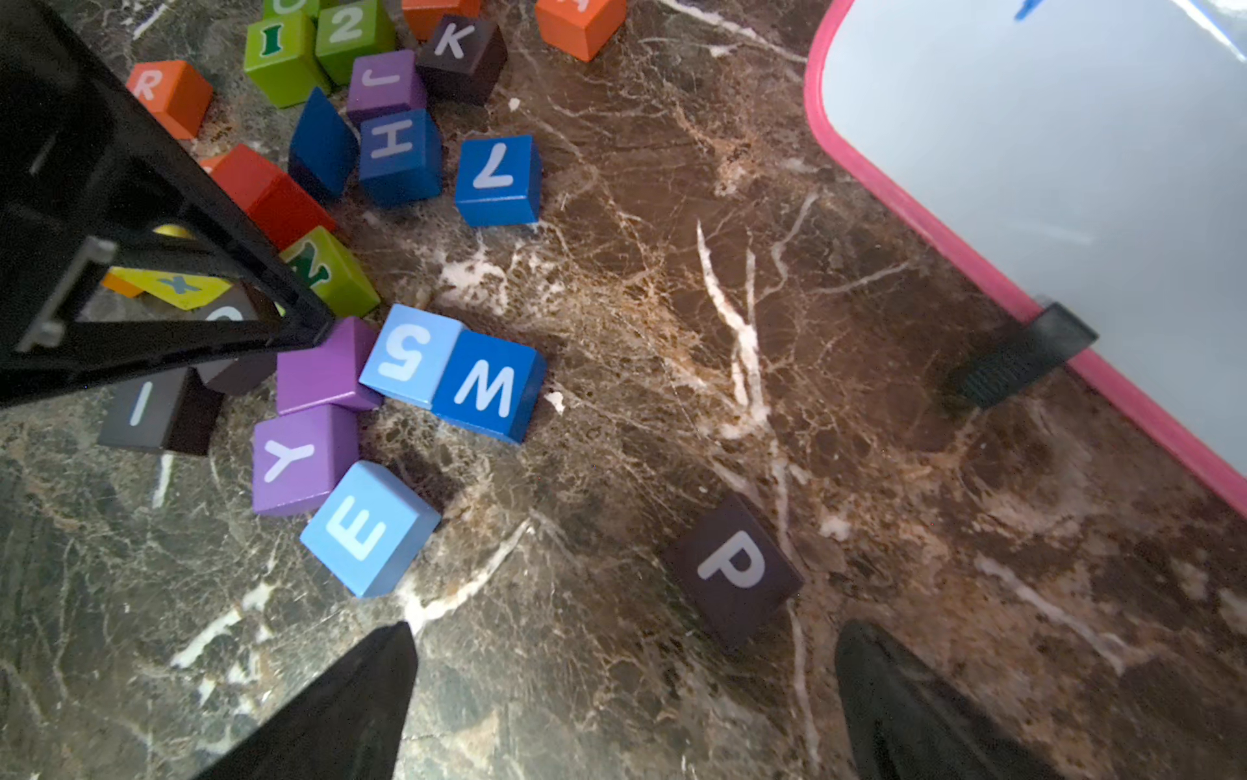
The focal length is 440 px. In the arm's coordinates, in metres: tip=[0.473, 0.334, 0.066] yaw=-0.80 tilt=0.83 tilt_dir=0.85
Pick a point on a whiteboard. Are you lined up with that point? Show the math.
Whiteboard: pixel (1046, 169)
Spot straight below the gripper: (631, 629)
Offset right in the image ≈ 0.112 m
Offset up in the image ≈ 0.107 m
Image right, in the arm's axes = (cos(yaw), sin(yaw)) = (cos(-0.80), sin(-0.80)) = (0.697, -0.717)
Image up, in the arm's axes = (-sin(yaw), cos(yaw)) = (0.717, 0.697)
Move = offset right · image right + offset up · image up = 0.112 · (0.697, -0.717) + 0.107 · (0.717, 0.697) = (0.155, -0.006) m
New position = tip + move = (0.473, 0.334) + (0.155, -0.006) = (0.628, 0.328) m
Length of the move = √(0.155² + (-0.006)²) = 0.155 m
Lined up (within 0.02 m)? 0.155 ≥ 0.02, so no
